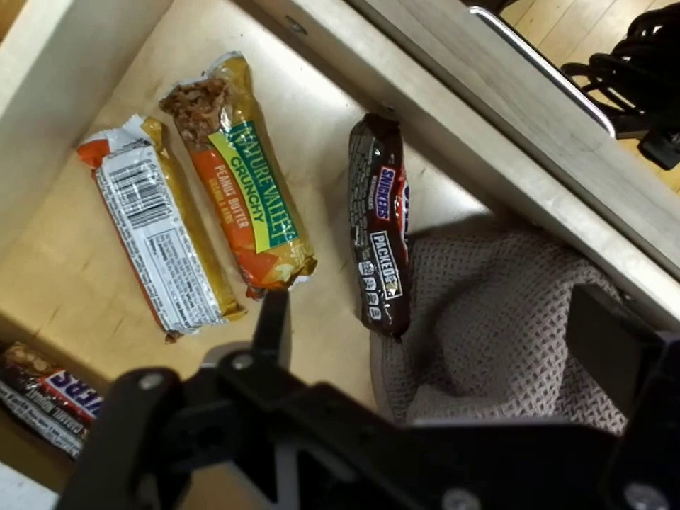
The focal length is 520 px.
How far back from the lens is point (375, 120)? Use metres. Answer: Approx. 0.27 m
depth of the crumpled grey-brown woven cloth seen at (499, 326)
Use metres. Answer: Approx. 0.26 m
What distance is the yellow-and-orange Nature Valley bar seen at (251, 183) from the camera at? Use metres. Answer: Approx. 0.27 m
Could you figure out which of point (493, 257) and point (183, 358) is farther away? Answer: Point (183, 358)
Tell me the distance between point (126, 98) and the yellow-and-orange Nature Valley bar seen at (251, 183). Use metres. Answer: Approx. 0.09 m
what is distance of point (457, 411) to the camera
Use metres. Answer: Approx. 0.25 m
Distance of point (457, 411) relative to the crumpled grey-brown woven cloth seen at (499, 326)? Use metres. Answer: Approx. 0.05 m
I want to know how far point (251, 132) is from the camera. Use metres. Answer: Approx. 0.26 m
